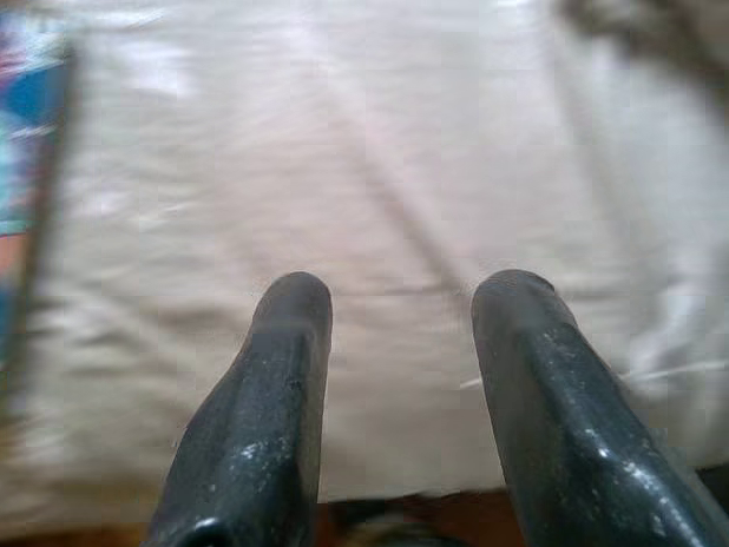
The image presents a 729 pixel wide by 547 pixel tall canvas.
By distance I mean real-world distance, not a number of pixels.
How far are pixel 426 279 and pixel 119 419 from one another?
13.2 centimetres

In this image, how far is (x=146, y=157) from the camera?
190 millimetres

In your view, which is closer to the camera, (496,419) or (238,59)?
(496,419)

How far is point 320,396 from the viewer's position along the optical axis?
74 mm

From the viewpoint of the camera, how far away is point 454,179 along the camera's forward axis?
7.52 inches

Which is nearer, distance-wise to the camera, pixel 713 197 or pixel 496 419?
pixel 496 419

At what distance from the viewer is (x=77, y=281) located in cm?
18.4

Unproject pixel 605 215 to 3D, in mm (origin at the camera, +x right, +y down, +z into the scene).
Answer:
(98, -24, 191)

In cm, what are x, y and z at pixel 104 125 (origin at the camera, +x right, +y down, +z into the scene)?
(-10.4, -5.9, 19.0)

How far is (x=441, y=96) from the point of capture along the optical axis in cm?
19.4

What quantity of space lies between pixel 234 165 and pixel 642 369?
0.601ft

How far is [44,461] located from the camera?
187 millimetres

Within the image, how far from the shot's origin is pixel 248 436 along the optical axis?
0.185 ft

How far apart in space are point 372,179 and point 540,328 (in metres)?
0.130

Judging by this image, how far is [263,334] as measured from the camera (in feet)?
0.236

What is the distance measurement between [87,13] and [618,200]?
0.751 feet

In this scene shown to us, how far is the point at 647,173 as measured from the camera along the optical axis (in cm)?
19.3

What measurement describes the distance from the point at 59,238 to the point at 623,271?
22.3 cm

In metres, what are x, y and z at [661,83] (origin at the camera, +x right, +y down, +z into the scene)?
(0.124, -0.080, 0.197)

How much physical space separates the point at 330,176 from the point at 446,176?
0.152 feet
